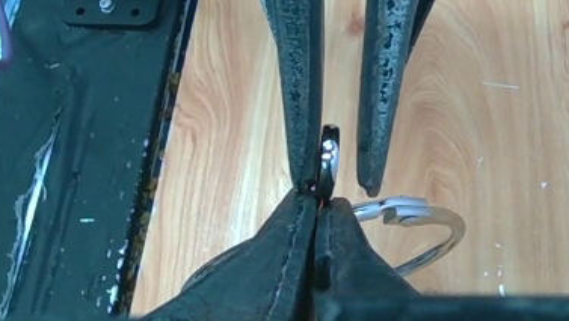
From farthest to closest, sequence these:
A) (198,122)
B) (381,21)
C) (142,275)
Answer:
1. (198,122)
2. (142,275)
3. (381,21)

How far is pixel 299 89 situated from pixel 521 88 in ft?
1.046

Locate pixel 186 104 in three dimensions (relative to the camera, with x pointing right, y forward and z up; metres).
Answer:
(-0.063, 0.434, 0.037)

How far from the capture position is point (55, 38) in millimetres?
468

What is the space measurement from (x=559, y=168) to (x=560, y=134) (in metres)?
0.022

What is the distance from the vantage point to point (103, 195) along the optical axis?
41.8 cm

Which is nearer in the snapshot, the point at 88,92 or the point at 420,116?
the point at 420,116

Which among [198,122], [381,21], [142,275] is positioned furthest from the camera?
[198,122]

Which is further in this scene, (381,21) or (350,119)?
(350,119)

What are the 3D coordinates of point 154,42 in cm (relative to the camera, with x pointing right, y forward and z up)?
(-8.8, 45.6, 8.2)

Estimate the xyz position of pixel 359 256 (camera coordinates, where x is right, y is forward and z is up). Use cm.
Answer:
(1.2, 10.4, -1.5)

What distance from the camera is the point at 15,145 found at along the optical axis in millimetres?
438

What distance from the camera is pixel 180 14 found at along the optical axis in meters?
0.464

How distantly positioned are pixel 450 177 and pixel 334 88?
96 millimetres

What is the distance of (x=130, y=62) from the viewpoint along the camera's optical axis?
452 mm

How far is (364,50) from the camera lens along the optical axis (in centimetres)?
11.8

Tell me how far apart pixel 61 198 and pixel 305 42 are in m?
0.339

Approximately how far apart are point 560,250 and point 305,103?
0.954ft

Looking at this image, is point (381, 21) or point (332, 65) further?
point (332, 65)

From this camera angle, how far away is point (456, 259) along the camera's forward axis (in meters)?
0.368

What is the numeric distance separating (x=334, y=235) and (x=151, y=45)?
0.366 metres

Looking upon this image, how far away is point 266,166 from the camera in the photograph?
40.8 cm

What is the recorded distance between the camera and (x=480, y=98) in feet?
1.324
